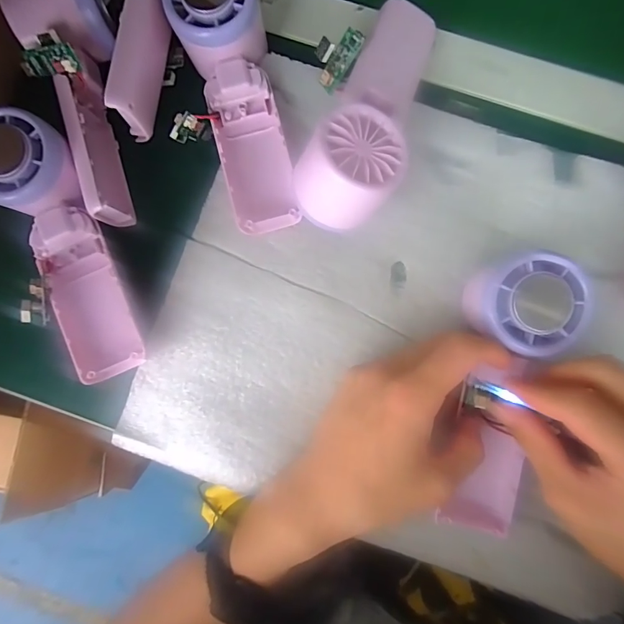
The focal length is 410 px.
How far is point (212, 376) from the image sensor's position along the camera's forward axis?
27.2 centimetres

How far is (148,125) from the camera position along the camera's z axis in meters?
0.269

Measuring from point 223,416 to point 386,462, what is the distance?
117 mm

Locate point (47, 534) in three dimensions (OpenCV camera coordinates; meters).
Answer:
(-0.616, 0.521, 1.008)

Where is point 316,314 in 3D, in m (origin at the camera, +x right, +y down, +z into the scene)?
(0.003, 0.002, 0.269)

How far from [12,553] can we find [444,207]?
4.111 feet

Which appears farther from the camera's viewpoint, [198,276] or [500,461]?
[198,276]

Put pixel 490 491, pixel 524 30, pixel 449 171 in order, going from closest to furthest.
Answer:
pixel 490 491 → pixel 449 171 → pixel 524 30

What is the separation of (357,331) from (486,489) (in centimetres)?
12.3

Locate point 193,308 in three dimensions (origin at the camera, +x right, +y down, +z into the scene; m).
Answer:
(-0.077, -0.002, 0.274)

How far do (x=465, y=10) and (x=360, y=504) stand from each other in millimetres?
853

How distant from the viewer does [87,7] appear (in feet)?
0.850

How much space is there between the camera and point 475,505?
24.7cm

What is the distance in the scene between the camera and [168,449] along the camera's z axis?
275mm

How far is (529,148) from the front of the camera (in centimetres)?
26.9

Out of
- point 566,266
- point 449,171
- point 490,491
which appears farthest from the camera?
point 449,171

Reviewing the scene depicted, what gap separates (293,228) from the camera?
273mm

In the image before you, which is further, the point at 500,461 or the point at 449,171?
the point at 449,171

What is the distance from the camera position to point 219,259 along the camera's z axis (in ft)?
0.904

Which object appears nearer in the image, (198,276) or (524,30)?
(198,276)

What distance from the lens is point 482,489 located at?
0.810ft

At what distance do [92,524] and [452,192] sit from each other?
44.36 inches

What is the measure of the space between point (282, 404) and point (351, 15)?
284 millimetres
